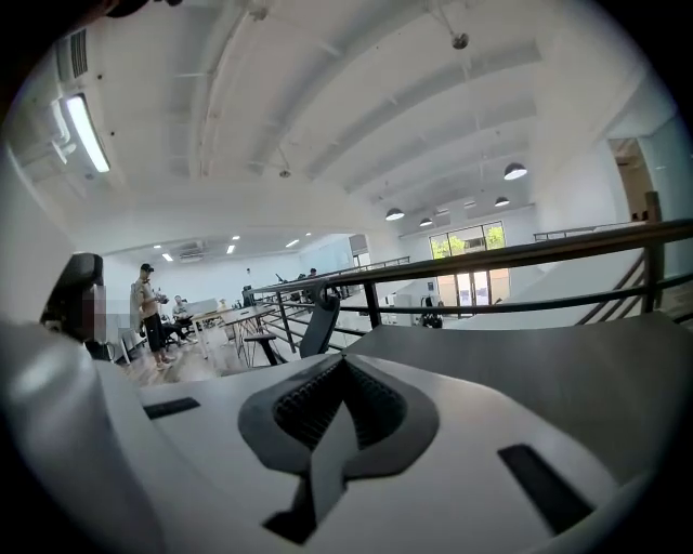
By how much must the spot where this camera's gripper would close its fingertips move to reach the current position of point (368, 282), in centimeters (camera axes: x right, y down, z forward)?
(13.4, -1.9, 83.3)

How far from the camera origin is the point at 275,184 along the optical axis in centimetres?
362.6

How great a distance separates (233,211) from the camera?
2.965 meters

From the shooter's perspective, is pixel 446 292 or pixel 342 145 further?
pixel 446 292

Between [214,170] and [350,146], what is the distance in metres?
3.017

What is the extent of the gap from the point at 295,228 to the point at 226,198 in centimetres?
174.7

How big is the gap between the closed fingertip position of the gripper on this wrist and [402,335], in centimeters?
61.2

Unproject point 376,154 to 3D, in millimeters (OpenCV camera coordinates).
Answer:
(775, -3221, 3689)

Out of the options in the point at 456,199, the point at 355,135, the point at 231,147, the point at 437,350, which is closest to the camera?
the point at 437,350

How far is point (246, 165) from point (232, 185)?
55.7 cm

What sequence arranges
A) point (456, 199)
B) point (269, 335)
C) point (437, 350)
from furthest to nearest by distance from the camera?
point (456, 199)
point (269, 335)
point (437, 350)

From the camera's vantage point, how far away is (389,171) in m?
4.207

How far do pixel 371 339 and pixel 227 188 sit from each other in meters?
4.097

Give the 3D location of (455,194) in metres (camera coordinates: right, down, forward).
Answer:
(4.259, -3.254, 5.370)

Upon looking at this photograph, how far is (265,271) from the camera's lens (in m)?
6.597

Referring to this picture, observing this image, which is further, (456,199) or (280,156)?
(456,199)

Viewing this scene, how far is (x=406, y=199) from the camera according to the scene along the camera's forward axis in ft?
19.933

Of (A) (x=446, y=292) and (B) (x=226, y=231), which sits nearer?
(B) (x=226, y=231)

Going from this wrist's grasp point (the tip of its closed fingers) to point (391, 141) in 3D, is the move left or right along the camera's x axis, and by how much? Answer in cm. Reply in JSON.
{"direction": "right", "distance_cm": 108.5}

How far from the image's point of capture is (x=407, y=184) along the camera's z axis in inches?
202.55

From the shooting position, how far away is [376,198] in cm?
599.8

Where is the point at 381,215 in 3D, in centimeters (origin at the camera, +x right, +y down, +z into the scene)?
(142.0, -248.4, 636.1)

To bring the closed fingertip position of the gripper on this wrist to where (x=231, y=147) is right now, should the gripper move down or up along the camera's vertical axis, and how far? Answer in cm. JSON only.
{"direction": "up", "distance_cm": 252.9}

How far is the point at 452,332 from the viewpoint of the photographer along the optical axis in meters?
0.554

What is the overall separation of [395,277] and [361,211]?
17.544 feet

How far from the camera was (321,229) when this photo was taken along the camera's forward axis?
4594 millimetres

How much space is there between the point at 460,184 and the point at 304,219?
5.710m
